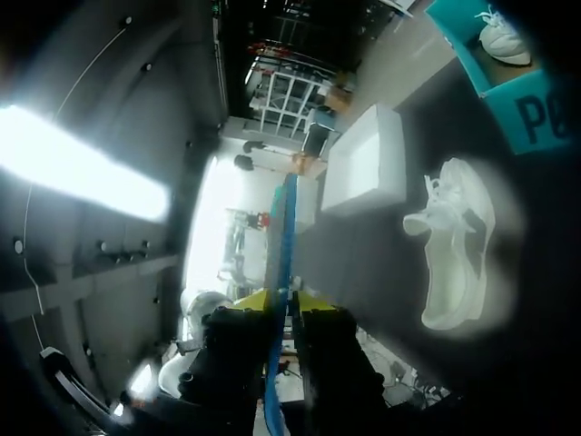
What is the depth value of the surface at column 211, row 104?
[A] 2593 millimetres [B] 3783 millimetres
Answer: [B]
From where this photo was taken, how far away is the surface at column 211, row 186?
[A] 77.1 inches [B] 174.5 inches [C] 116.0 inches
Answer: [B]
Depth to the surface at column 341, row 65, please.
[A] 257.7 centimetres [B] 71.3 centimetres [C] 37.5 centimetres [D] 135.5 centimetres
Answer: [A]
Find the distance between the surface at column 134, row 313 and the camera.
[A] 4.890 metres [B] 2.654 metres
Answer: [B]
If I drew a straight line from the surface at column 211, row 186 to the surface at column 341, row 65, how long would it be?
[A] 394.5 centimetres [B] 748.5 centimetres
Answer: [A]
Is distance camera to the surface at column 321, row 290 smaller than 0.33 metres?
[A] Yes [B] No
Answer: [B]
